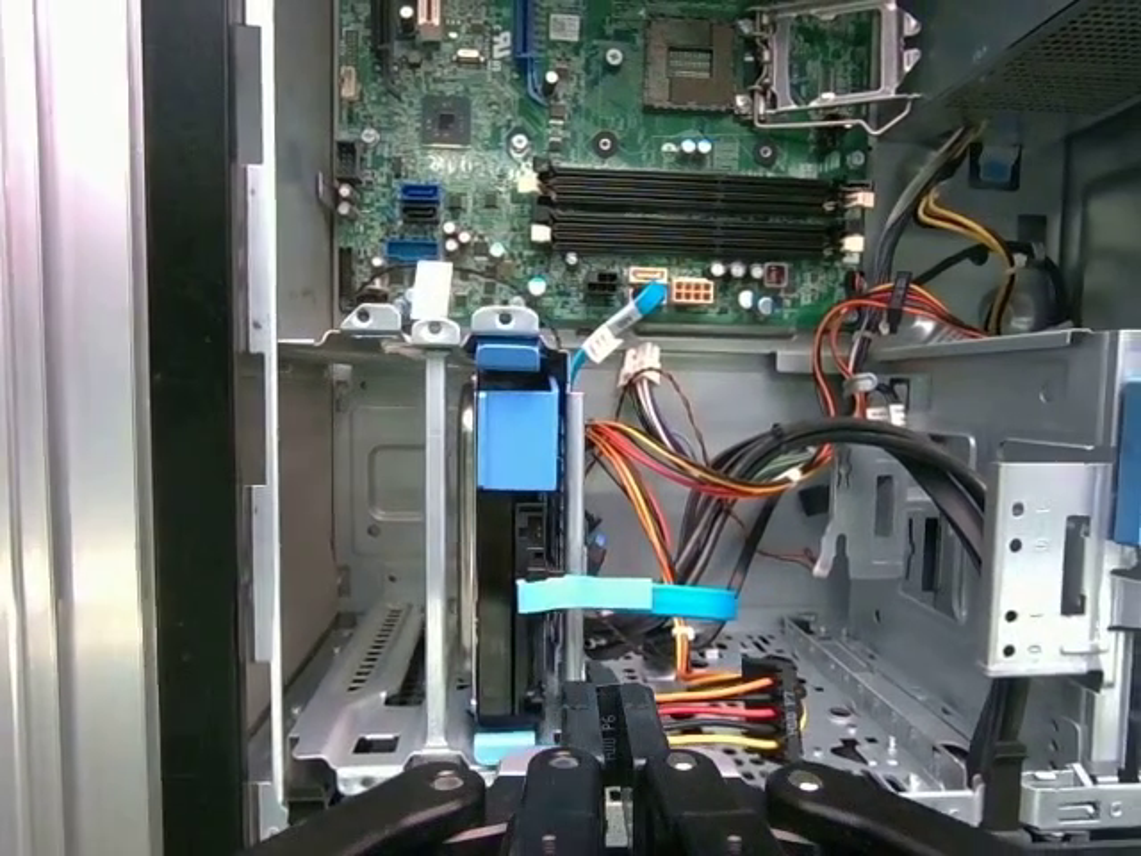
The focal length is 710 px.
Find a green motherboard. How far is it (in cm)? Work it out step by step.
Pixel: (485, 111)
Edges: (338, 157), (863, 169)
Span in pixels = sqrt((863 - 338)^2 + (169 - 157)^2) = 525 px
Actual span ≈ 24.2 cm
Depth = focal length * actual span / span in pixels = 710 * 24.2 / 525 = 32.7 cm
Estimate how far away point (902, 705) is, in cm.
26.4
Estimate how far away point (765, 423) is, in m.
0.350
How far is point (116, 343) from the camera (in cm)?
32.8
